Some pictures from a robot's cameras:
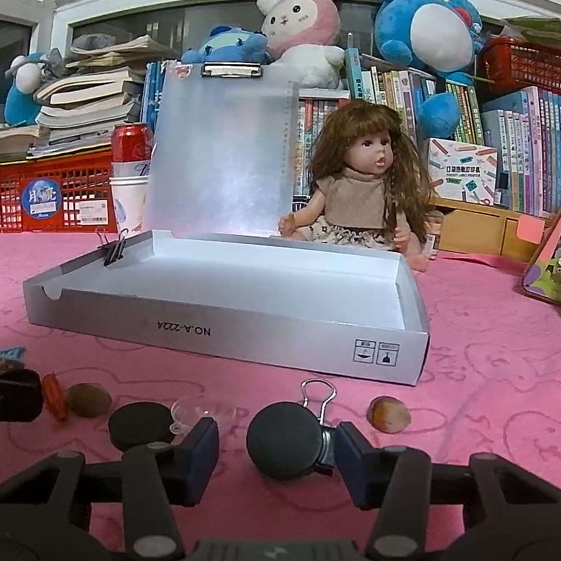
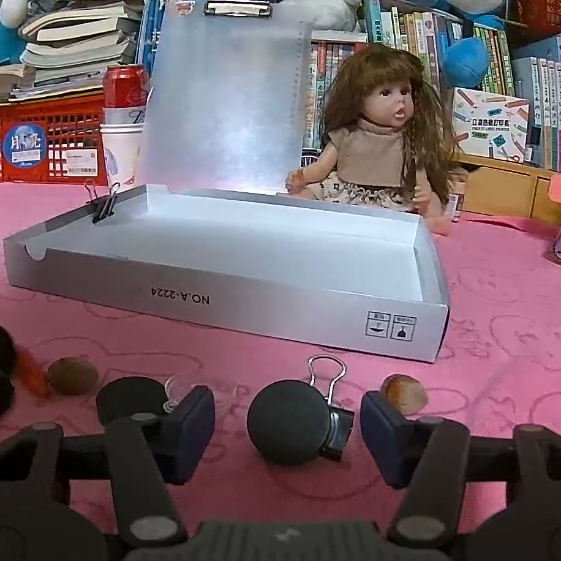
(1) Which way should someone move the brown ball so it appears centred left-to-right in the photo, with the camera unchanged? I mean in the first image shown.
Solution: Left
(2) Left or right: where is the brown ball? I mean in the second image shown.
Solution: Left
